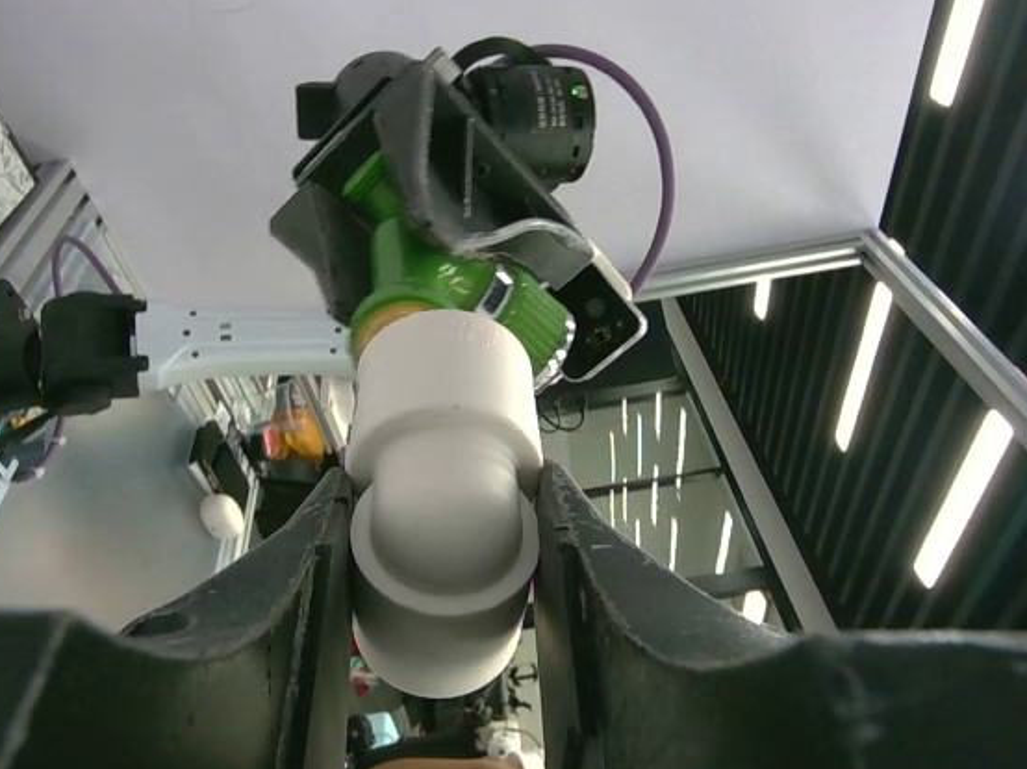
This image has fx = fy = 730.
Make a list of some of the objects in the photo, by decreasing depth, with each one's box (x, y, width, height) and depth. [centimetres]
1. fluorescent light: [834, 284, 58, 168]; 342.9 cm
2. fluorescent light: [914, 411, 98, 176]; 269.1 cm

